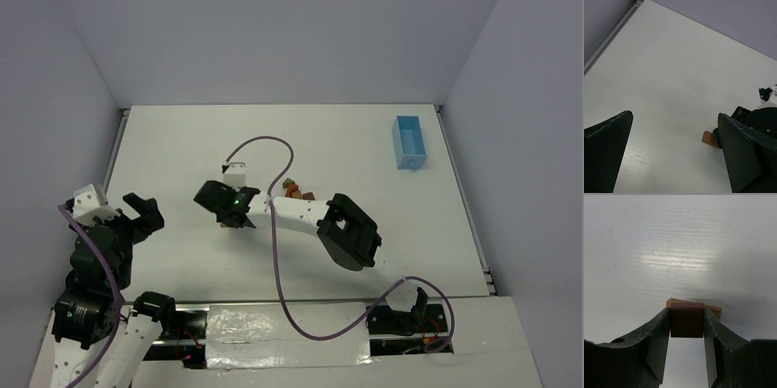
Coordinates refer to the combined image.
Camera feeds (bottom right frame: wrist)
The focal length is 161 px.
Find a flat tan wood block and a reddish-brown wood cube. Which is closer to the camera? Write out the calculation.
Flat tan wood block: pixel (716, 310), depth ≈ 17.8 cm
Reddish-brown wood cube: pixel (686, 321), depth ≈ 14.9 cm
Compare the depths: 14.9 < 17.8
Closer to the camera: reddish-brown wood cube
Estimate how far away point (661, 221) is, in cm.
17.8
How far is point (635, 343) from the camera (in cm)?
6.8
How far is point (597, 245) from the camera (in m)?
0.193
